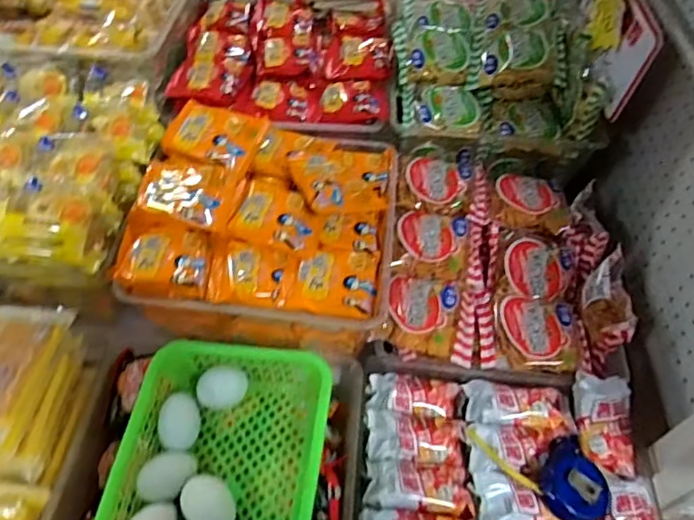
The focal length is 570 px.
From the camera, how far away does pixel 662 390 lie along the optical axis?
0.75 m

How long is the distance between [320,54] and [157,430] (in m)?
0.61

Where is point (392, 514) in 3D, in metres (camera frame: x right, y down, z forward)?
(0.045, 0.255, 0.573)

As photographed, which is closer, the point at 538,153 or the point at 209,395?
the point at 209,395

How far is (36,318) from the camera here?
2.015ft

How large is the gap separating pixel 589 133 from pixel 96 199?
653 mm

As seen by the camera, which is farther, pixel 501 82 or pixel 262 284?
pixel 501 82

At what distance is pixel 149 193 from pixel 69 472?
1.029 feet

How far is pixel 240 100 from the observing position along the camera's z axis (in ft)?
2.66

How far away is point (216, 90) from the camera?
31.49 inches

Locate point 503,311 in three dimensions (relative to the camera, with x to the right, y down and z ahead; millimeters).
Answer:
(189, 63, 699)

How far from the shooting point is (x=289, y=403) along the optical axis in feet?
2.07

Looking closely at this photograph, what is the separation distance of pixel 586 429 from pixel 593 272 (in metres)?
0.20

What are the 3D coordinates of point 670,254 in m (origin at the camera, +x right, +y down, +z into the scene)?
(0.410, -0.008, 0.743)

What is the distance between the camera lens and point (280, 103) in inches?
32.39

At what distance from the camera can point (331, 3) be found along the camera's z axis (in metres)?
0.96

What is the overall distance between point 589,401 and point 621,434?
0.143 feet

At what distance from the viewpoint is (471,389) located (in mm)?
676

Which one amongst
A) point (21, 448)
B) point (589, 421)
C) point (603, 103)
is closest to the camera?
point (21, 448)

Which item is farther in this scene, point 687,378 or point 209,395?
point 687,378

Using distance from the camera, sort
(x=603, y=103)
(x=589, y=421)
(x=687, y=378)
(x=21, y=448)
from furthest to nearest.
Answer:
1. (x=603, y=103)
2. (x=687, y=378)
3. (x=589, y=421)
4. (x=21, y=448)

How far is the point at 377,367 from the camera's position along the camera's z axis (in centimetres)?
68.7

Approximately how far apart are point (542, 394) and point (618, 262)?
0.19m
